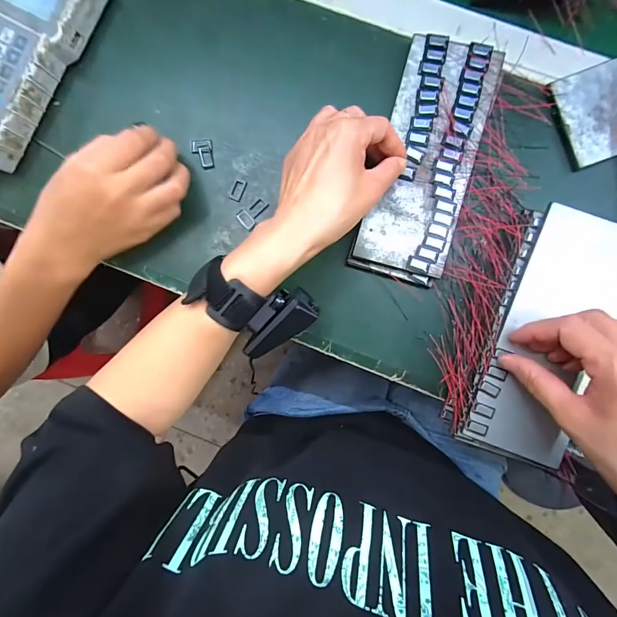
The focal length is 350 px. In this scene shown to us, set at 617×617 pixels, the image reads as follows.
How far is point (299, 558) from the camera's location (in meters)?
0.203

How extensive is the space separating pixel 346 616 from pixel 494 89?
1.308 ft

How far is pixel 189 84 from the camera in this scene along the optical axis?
1.130ft

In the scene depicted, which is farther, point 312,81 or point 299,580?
point 312,81

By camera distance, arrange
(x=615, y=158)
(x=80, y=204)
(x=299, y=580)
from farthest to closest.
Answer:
(x=615, y=158), (x=80, y=204), (x=299, y=580)

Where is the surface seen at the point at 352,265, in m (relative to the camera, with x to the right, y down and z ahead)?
(0.041, -0.040, 0.329)

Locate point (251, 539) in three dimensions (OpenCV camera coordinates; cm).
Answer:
(-3.3, 13.4, 20.5)

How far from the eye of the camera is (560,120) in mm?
314

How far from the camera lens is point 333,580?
19.8 centimetres

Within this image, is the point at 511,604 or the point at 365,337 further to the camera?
the point at 365,337

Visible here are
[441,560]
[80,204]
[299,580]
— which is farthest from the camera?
[80,204]

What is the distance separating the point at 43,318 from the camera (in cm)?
34.6

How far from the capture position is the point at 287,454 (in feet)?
1.011

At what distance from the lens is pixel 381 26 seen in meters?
0.327

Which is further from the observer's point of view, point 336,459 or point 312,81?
point 312,81

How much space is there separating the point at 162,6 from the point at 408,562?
51.0 centimetres

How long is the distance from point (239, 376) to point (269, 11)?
0.899m

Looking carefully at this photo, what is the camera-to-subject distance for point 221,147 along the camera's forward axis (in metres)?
0.340

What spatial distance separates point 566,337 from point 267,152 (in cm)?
29.3

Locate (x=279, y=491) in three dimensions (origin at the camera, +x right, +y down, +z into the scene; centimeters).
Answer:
(-2.0, 12.4, 24.0)

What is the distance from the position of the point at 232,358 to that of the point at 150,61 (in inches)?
31.86

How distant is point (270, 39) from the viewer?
1.100 feet

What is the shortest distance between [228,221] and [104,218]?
0.104 meters
